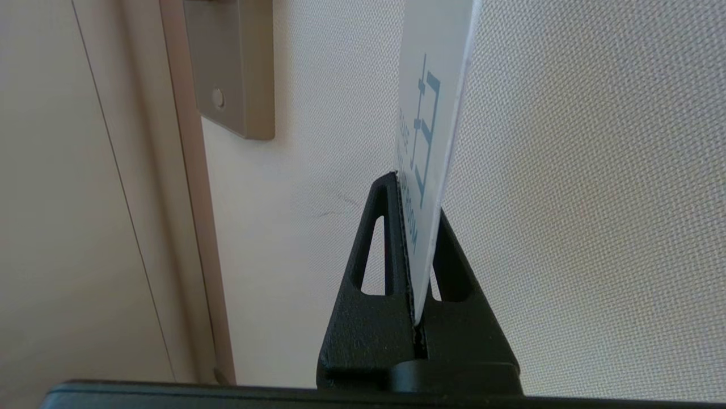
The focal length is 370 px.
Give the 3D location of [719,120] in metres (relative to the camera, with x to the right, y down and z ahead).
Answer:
(0.103, -0.025, 0.103)

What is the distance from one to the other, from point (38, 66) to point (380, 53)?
0.498 meters

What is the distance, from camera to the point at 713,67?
10.1 centimetres

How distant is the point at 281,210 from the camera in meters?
0.296

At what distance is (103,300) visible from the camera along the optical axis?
62.8cm

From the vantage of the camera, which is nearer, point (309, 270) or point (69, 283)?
point (309, 270)

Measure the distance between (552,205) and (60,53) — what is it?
1.921ft

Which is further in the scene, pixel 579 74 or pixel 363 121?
pixel 363 121

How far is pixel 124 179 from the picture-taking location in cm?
56.9

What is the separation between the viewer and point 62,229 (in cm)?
53.8

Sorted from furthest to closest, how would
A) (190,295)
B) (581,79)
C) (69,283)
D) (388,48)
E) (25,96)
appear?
(190,295)
(69,283)
(25,96)
(388,48)
(581,79)

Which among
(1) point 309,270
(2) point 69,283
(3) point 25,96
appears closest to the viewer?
(1) point 309,270

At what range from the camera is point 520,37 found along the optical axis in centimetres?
13.3

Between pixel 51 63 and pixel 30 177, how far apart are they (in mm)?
155

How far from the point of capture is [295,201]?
10.93 inches

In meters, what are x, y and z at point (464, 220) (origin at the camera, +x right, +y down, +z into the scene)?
(0.049, 0.007, 0.178)

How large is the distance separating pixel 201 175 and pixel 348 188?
1.594 ft

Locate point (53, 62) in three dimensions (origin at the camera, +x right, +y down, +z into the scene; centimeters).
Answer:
(-39.0, -18.2, 45.3)

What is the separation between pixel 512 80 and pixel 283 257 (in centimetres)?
24.0

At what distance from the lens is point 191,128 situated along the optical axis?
1.957 feet

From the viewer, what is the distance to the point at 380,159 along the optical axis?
0.204 metres

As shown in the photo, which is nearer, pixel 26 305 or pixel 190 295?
pixel 26 305

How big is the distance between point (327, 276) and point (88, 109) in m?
0.454
